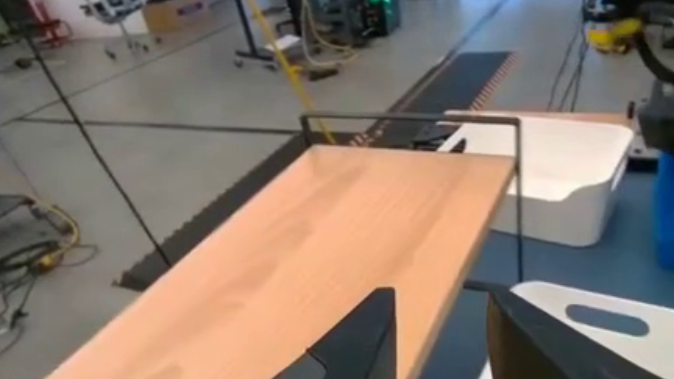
Relative to the camera, the spot at [8, 331] sits at a depth of 2.08 meters.
Comparing the spot at [92, 42] with the spot at [31, 184], the object at greater depth is the spot at [92, 42].
From the spot at [31, 184] to the spot at [8, 331] it is 1.41 meters.
The spot at [311, 46] is at a depth of 4.25 meters.
The spot at [498, 38] lies at roughly 3.86 meters from the camera.
